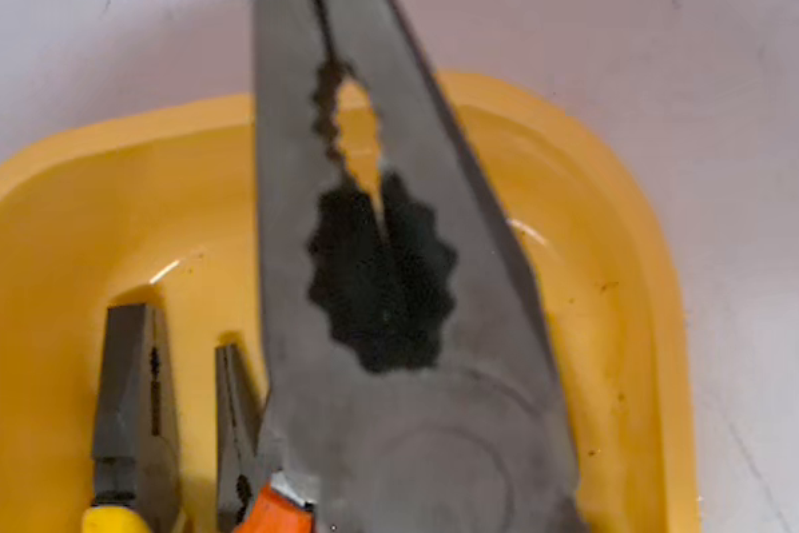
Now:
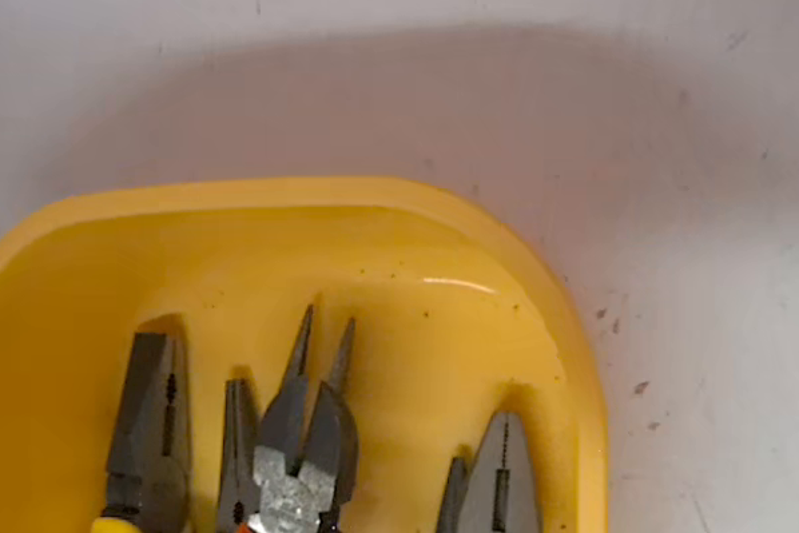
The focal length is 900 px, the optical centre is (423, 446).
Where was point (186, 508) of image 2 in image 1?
[179, 493]
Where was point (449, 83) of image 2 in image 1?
[433, 10]
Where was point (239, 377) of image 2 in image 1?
[229, 343]
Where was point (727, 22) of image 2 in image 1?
out of view
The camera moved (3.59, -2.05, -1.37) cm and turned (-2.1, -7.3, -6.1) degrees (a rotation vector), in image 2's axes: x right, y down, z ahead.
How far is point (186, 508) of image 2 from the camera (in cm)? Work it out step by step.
Match in image 1: (179, 493)
Lens distortion: small
Corrected for the turn = (179, 493) rotated by (2.1, 7.3, 6.1) degrees = (297, 440)
Disparity in x = 297 - 186 = 111 px
Pixels from centre = 297 - 423 = -126 px
Depth = (focal length * move right - pixels from centre * move ahead) / disparity = (900 * 3.59 - (-126) * (-1.37)) / 111 = (3231 - 172.62) / 111 = 3058.38 / 111 = 27.6 cm
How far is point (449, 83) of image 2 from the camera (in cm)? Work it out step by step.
Match in image 1: (433, 10)
Lens distortion: small, but non-square pixels can throw off triangulation
Depth by eye ≈ 23.6 cm
